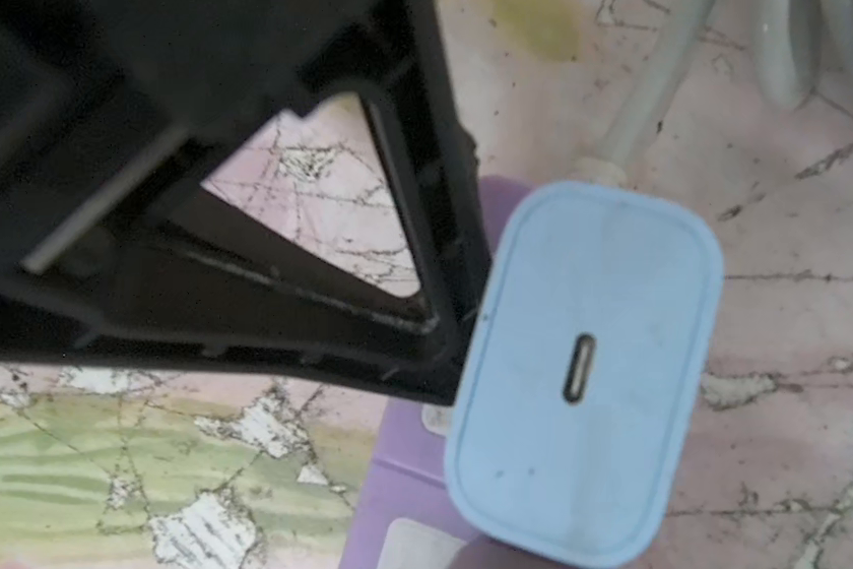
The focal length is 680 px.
Q1. Please work out how wide the blue charger at 606,280 is.
A1. about 2.7cm

Q2. How far is the blue charger at 606,280 from where the picture was taken?
A2. about 8.2cm

